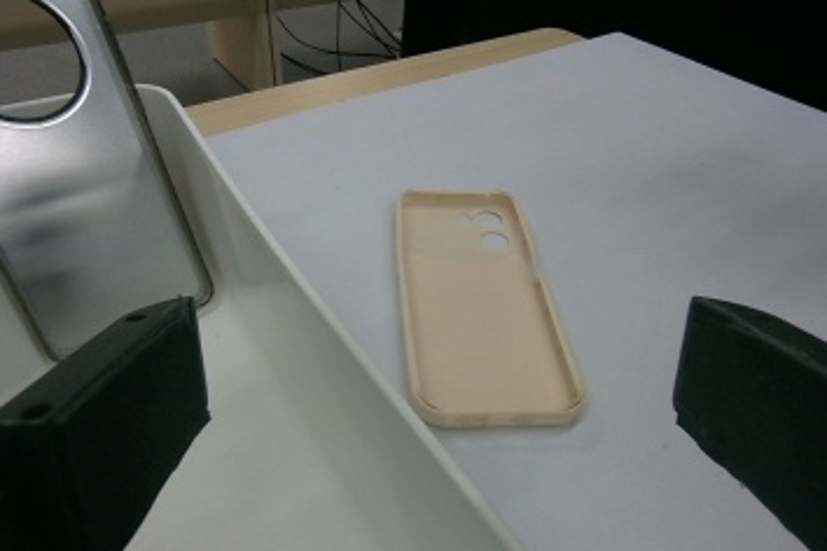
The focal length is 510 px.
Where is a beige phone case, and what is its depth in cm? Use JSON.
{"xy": [491, 363], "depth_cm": 25.4}
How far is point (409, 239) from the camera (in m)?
0.319
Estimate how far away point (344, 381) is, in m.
0.159
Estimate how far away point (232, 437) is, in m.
0.217
